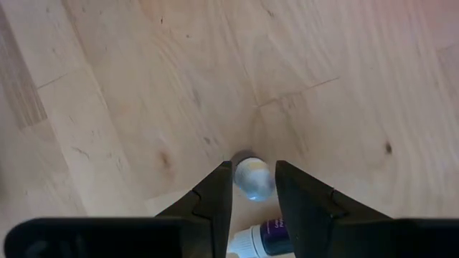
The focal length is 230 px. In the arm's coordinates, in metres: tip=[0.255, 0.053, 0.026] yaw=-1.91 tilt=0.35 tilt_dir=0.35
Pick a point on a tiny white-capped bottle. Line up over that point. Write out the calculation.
Tiny white-capped bottle: at (254, 181)
Going straight down, the gripper lands at: (257, 161)
Error right in the image: about -0.001 m
Error up in the image: about -0.009 m
Image right, in the arm's axes = (cos(yaw), sin(yaw)) = (cos(-1.91), sin(-1.91)) = (-0.333, -0.943)
Image up, in the arm's axes = (-sin(yaw), cos(yaw)) = (0.943, -0.333)
Move = error right * image right + error up * image up = -0.001 * (-0.333, -0.943) + (-0.009) * (0.943, -0.333) = (-0.008, 0.004) m
Target = tip + move = (0.255, 0.053) + (-0.008, 0.004) = (0.247, 0.057) m
Length of the move = sqrt((-0.008)^2 + 0.004^2) = 0.009 m
Already lined up (within 0.02 m)? 0.009 < 0.02, so yes
